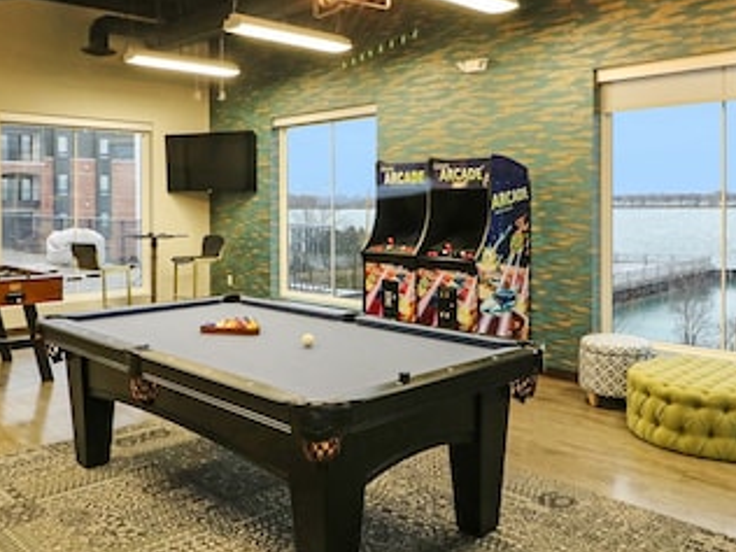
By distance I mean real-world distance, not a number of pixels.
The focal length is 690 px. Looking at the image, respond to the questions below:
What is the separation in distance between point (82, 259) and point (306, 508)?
19.6ft

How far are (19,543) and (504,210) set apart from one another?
12.9ft

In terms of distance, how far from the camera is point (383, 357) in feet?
10.6

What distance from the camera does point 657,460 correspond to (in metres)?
4.05

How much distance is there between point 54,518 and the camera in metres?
3.33

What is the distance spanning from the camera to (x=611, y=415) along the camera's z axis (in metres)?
4.88

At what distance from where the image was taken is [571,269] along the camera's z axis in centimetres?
561

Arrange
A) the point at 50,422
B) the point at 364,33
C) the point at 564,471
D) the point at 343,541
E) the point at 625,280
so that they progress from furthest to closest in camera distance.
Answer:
the point at 364,33 → the point at 625,280 → the point at 50,422 → the point at 564,471 → the point at 343,541

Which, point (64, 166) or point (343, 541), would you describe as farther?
point (64, 166)

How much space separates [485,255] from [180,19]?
454cm

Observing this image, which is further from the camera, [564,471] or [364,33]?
[364,33]

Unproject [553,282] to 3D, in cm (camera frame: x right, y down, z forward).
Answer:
(152, 4, 572)

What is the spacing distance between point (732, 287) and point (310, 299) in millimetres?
4710

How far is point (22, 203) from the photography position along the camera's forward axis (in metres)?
8.00

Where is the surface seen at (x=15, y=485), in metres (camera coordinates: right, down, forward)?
(-1.83, 1.07, 3.69)

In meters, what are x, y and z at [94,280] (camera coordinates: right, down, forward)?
(-3.43, 0.03, 8.72)

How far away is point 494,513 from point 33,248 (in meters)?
6.88

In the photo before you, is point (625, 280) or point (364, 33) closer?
point (625, 280)

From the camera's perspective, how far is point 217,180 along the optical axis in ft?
29.3

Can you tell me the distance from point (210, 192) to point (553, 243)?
5273 millimetres

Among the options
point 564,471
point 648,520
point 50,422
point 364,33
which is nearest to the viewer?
point 648,520

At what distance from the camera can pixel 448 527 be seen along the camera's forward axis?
3.26m

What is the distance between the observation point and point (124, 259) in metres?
9.05
